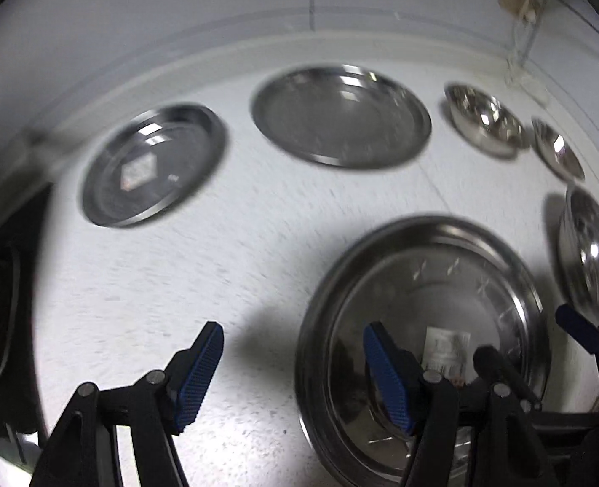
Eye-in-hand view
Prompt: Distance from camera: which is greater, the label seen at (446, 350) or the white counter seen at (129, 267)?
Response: white counter

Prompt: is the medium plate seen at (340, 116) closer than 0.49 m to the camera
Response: Yes

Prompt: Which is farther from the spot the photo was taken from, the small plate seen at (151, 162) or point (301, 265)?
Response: small plate seen at (151, 162)

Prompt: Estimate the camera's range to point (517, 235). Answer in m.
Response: 0.183

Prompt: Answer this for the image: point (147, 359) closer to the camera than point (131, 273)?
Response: Yes

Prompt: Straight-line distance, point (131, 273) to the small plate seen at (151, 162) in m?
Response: 0.121

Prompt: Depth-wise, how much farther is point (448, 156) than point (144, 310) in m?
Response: 0.062

